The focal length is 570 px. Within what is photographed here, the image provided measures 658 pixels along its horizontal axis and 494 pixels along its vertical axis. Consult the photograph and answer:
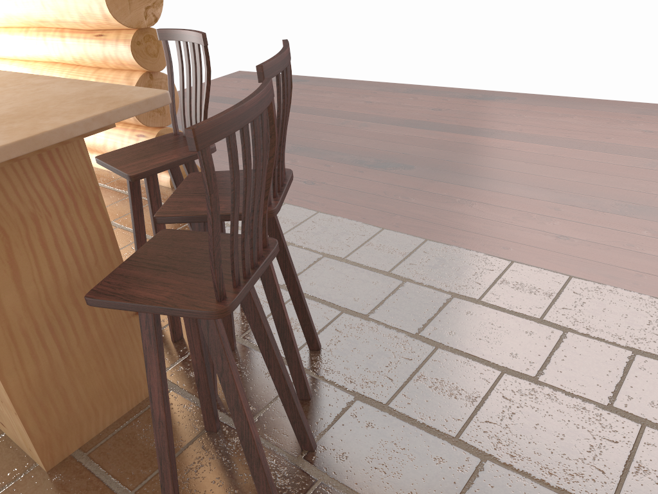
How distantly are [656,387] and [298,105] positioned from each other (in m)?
4.75

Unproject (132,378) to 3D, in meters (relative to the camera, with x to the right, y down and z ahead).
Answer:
(-0.80, 0.53, 2.32)

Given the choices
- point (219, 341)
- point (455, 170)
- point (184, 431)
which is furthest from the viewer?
point (455, 170)

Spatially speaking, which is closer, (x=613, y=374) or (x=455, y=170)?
(x=613, y=374)

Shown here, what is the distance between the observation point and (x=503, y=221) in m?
3.42

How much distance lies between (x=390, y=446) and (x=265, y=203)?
1.04 m

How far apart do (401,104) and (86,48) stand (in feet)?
9.79

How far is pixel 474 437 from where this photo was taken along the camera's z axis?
2.04m

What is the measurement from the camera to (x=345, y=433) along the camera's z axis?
6.95 feet

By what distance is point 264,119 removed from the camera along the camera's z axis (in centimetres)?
140

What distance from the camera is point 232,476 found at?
2.00 metres

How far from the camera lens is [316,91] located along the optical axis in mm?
6598

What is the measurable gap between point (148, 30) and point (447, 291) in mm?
2712

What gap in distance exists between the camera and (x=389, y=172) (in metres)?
4.27

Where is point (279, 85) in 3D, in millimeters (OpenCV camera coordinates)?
(-152, -494, 1741)

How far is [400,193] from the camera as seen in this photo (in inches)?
154

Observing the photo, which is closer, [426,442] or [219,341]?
[219,341]

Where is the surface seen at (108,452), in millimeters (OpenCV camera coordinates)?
(-833, 777, 2157)

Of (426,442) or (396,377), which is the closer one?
(426,442)

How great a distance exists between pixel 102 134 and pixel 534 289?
3553 millimetres

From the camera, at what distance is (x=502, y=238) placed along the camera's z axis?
3244 mm

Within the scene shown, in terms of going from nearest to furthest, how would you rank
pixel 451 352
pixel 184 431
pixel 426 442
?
pixel 426 442 → pixel 184 431 → pixel 451 352

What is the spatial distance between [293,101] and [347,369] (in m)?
4.45
